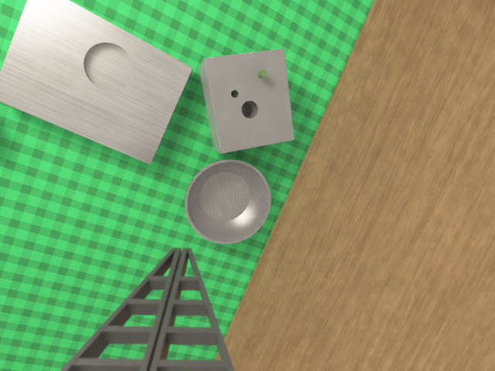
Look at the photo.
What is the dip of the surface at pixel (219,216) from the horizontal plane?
1 degree
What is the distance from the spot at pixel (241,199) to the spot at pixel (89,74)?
21 centimetres
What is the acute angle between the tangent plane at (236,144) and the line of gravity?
90 degrees
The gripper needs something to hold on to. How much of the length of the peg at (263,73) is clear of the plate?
1 centimetre
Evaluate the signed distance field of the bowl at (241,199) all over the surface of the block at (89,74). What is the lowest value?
4 centimetres
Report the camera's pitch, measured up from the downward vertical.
19 degrees
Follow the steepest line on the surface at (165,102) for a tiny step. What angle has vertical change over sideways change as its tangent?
0 degrees
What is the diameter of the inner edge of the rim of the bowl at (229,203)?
9 centimetres
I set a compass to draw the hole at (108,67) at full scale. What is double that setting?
4 centimetres
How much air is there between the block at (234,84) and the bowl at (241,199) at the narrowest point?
1 centimetre
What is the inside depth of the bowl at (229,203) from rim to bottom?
3 centimetres
